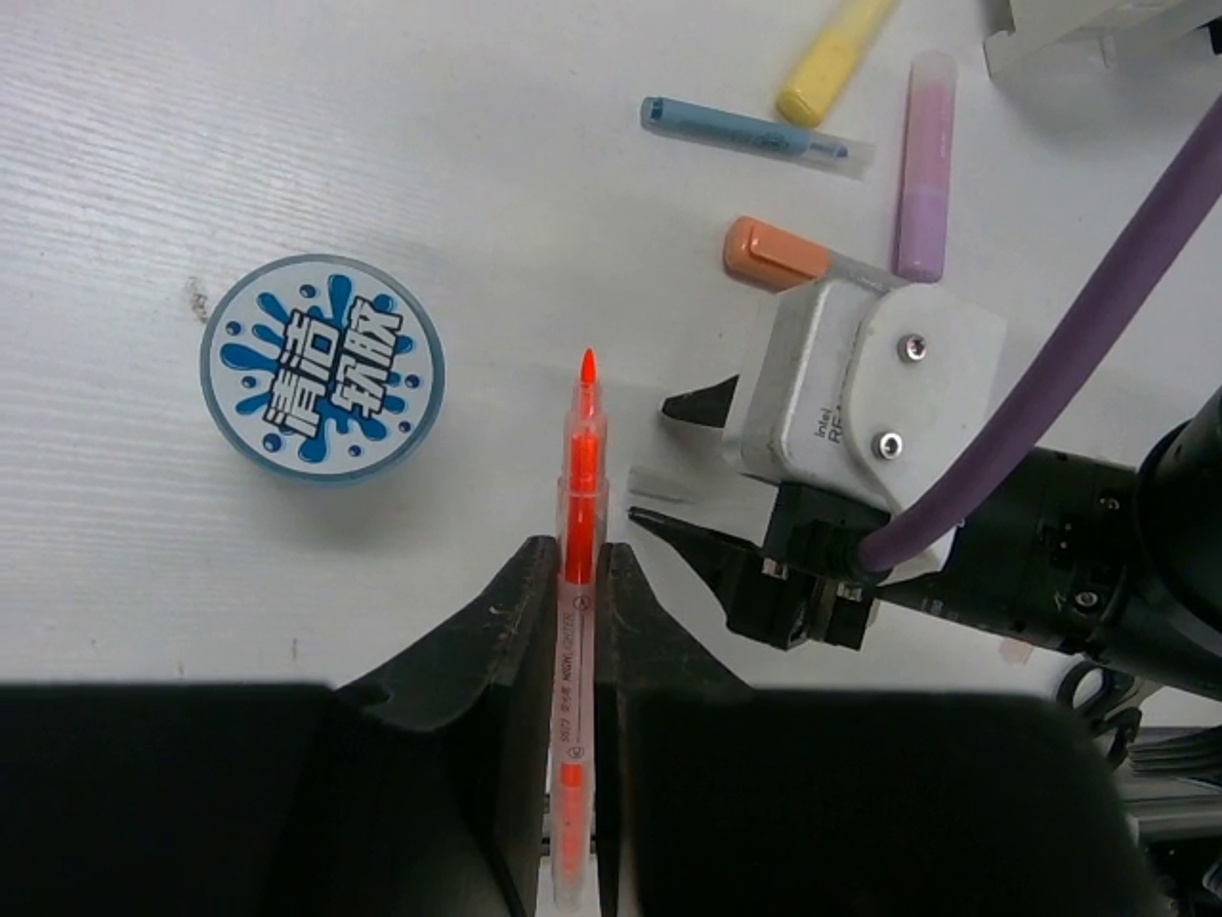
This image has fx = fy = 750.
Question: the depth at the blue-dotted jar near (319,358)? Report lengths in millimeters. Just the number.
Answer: 202

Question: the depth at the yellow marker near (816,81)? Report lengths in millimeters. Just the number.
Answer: 331

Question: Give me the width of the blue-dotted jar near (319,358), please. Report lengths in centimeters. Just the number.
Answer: 6.2

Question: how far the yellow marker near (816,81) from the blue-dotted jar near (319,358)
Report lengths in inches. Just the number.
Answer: 10.2

